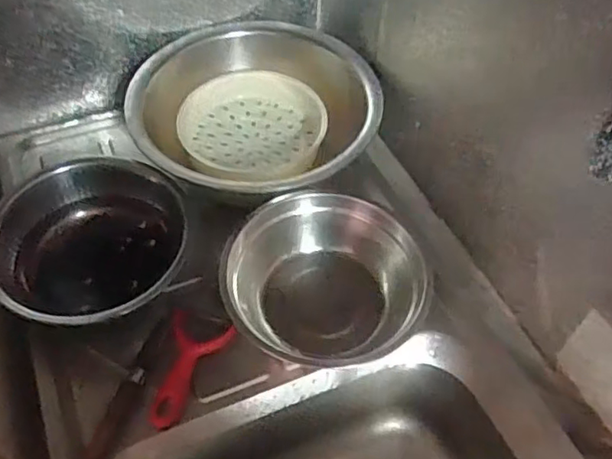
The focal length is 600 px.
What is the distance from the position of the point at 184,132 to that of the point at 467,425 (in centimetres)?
57.8

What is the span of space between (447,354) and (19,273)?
0.525m

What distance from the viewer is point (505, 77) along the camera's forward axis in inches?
23.95

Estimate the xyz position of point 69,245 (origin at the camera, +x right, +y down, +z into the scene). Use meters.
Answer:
(-0.303, 0.020, 0.750)

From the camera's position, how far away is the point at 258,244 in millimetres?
708

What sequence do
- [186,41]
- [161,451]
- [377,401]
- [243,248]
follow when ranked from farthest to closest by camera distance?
[186,41]
[377,401]
[243,248]
[161,451]

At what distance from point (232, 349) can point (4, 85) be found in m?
0.511

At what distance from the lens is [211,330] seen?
68.6cm

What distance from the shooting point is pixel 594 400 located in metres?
0.622

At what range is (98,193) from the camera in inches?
30.98

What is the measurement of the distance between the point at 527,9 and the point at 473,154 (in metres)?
0.187

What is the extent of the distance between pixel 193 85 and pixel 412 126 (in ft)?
1.053

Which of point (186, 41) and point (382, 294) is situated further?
point (186, 41)

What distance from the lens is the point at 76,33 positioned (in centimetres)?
83.1

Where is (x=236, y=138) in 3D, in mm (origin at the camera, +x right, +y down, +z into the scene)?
(-106, -139, 912)

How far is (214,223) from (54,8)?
36.1cm

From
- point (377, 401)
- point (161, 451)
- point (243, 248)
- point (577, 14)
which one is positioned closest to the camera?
point (577, 14)

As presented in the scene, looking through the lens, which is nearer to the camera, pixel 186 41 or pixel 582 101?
pixel 582 101

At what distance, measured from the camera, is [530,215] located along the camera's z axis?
2.070ft

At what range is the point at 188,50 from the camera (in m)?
0.872

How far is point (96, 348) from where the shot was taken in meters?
0.683

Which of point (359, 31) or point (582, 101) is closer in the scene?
point (582, 101)

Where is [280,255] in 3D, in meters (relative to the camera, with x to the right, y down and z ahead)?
(-0.032, 0.032, 0.731)
